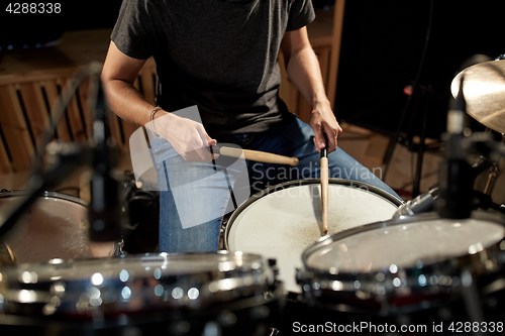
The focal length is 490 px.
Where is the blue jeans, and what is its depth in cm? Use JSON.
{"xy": [216, 182], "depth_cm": 109.8}
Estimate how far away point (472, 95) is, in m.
1.051
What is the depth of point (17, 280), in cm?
64.3
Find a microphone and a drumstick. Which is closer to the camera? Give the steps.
Microphone: pixel (104, 179), depth ≈ 61.5 cm
Drumstick: pixel (324, 190), depth ≈ 96.9 cm
Comparison: 61.5 < 96.9
Answer: microphone
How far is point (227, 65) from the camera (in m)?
1.147
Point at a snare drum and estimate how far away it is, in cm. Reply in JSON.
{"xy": [301, 219], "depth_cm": 95.5}
